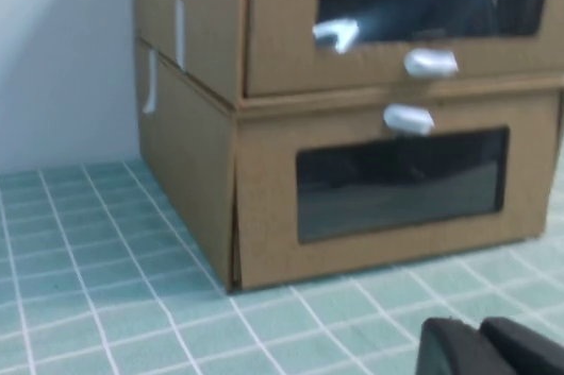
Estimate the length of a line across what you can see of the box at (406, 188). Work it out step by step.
Real size ≈ 39.9 cm
Endpoints: (147, 161), (547, 203)
Apparent size = √((547 − 147)² + (203 − 161)²) = 402 px
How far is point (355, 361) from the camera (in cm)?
41.0
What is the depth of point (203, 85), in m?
0.491
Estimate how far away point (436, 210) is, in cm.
51.4
